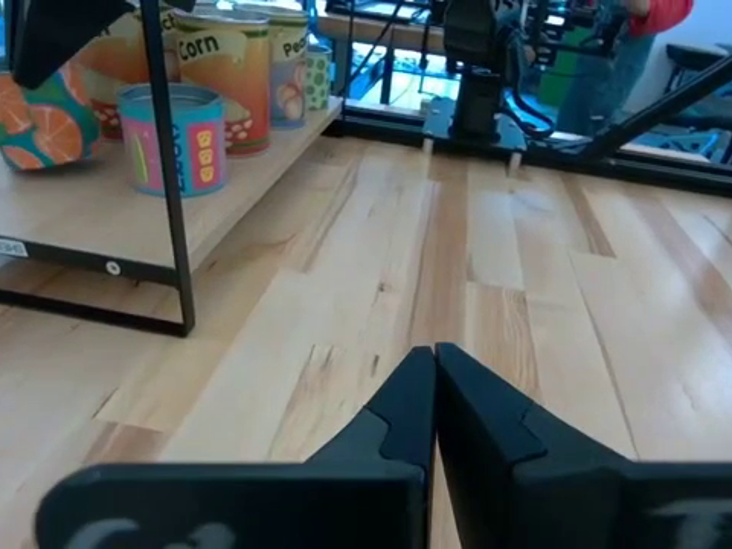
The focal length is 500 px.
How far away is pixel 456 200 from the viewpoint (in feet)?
1.573

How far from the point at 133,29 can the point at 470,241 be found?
295mm

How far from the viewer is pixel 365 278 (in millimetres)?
347

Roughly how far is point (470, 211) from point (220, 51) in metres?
0.249

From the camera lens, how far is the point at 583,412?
0.257 m

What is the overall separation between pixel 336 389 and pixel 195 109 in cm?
18.9

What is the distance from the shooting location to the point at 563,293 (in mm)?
355

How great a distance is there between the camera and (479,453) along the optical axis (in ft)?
0.235

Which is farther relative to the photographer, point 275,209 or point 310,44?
point 310,44

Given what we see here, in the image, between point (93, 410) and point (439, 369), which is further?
point (93, 410)

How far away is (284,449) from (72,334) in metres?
0.139

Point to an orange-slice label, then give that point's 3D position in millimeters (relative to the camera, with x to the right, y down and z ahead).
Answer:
(38, 113), at (-201, -99, 310)

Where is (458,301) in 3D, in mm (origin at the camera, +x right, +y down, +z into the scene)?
(63, 18, 334)

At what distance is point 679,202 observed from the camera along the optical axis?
1.769 ft

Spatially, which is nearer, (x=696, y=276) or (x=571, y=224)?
(x=696, y=276)

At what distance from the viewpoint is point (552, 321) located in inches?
12.81

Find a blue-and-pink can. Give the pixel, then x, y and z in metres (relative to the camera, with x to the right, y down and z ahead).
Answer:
(202, 151), at (-0.103, -0.077, 0.315)

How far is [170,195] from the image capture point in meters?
0.234

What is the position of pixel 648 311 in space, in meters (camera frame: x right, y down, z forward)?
(0.204, 0.027, 0.346)
